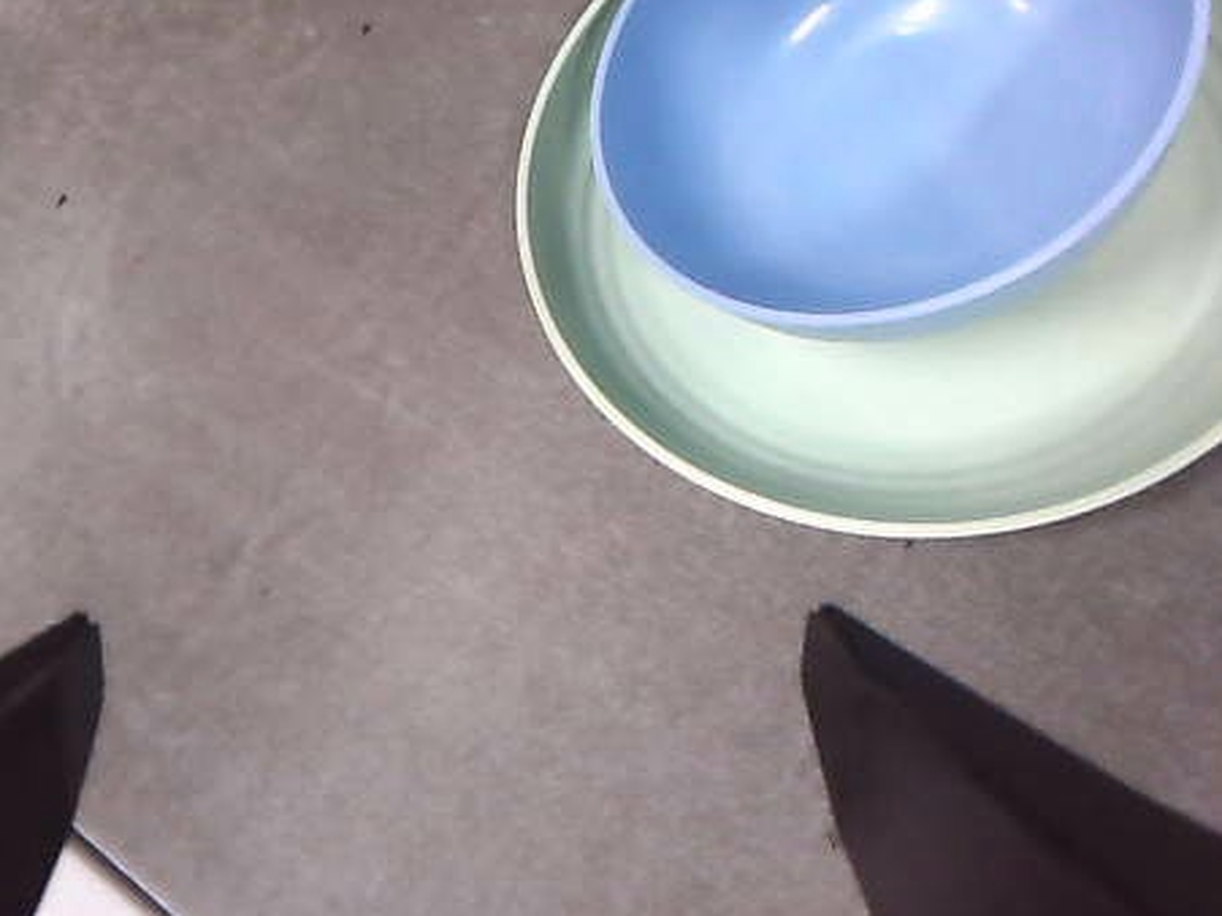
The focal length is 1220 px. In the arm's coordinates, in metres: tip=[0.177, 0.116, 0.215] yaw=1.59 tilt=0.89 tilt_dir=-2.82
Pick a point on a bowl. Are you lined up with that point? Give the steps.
Bowl: pixel (892, 66)
Spot straight below the gripper: (740, 839)
Offset right in the image ≈ 0.063 m
Offset up in the image ≈ 0.190 m
Image right, in the arm's axes = (cos(yaw), sin(yaw)) = (cos(1.59), sin(1.59)) = (-0.019, 1.000)
Image up, in the arm's axes = (-sin(yaw), cos(yaw)) = (-1.000, -0.019)
Move = offset right × image right + offset up × image up = 0.063 × (-0.019, 1.000) + 0.190 × (-1.000, -0.019) = (-0.191, 0.059) m
New position = tip + move = (0.177, 0.116) + (-0.191, 0.059) = (-0.014, 0.175) m
Distance to move = √((-0.191)² + 0.059²) = 0.200 m
Lined up (within 0.02 m)? 0.200 ≥ 0.02, so no
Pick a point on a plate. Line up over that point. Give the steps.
Plate: pixel (919, 426)
Spot straight below the gripper: (740, 839)
Offset right in the image ≈ 0.055 m
Offset up in the image ≈ 0.094 m
Image right, in the arm's axes = (cos(yaw), sin(yaw)) = (cos(1.59), sin(1.59)) = (-0.019, 1.000)
Image up, in the arm's axes = (-sin(yaw), cos(yaw)) = (-1.000, -0.019)
Move = offset right × image right + offset up × image up = 0.055 × (-0.019, 1.000) + 0.094 × (-1.000, -0.019) = (-0.095, 0.053) m
New position = tip + move = (0.177, 0.116) + (-0.095, 0.053) = (0.082, 0.169) m
Distance to move = √((-0.095)² + 0.053²) = 0.109 m
Lined up to begin with (within 0.02 m)? 0.109 ≥ 0.02, so no
